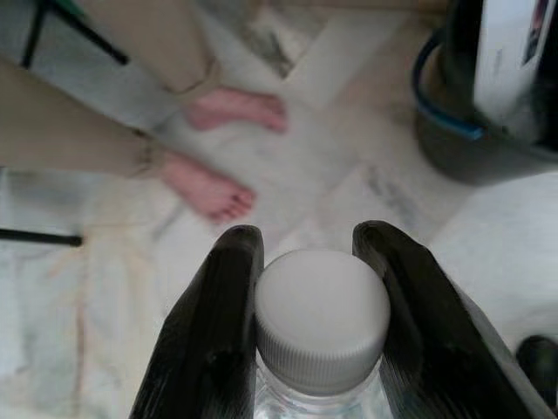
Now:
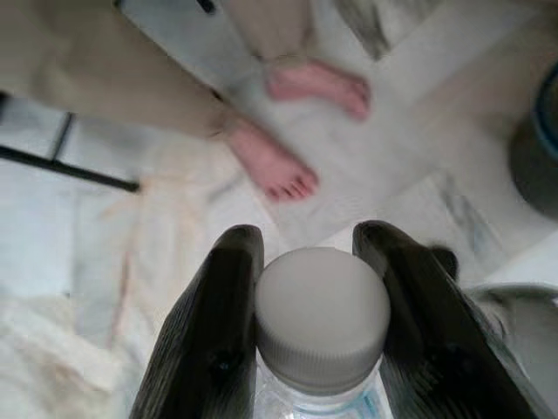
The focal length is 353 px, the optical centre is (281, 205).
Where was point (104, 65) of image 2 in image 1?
[8, 114]
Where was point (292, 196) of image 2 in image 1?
[233, 215]
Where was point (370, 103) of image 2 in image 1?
[286, 116]
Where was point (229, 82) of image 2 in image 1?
[155, 123]
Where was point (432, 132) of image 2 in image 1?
[346, 130]
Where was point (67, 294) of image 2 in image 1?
[20, 371]
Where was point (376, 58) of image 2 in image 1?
[283, 76]
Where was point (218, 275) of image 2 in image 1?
on the gripper
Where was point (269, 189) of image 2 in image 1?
[210, 213]
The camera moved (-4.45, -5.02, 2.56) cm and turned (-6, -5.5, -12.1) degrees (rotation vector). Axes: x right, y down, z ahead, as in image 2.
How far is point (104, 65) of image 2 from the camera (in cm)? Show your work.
Match in image 1: (8, 114)
Lens distortion: small
Corrected for the turn = (8, 114) rotated by (6, 5.5, 12.1) degrees = (76, 30)
Shift in y = 30 - 65 = -35 px
Pixels from centre = 30 - 205 = -175 px
Depth = (focal length × move down - pixels from centre × move ahead) / shift = (353 × (-5.02) - (-175) × 2.56) / (-35) = (-1772.06 - (-448)) / (-35) = -1324.06 / (-35) = 37.8 cm
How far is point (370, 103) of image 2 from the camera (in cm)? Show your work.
Match in image 1: (286, 116)
Lens distortion: small
Corrected for the turn = (286, 116) rotated by (6, 5.5, 12.1) degrees = (344, 82)
Shift in x = 344 - 370 = -26 px
Pixels from centre = 344 - 281 = 63 px
Depth = (focal length × move right - pixels from centre × move ahead) / shift = (353 × (-4.45) - 63 × 2.56) / (-26) = (-1570.85 - 161.28) / (-26) = -1732.13 / (-26) = 66.6 cm
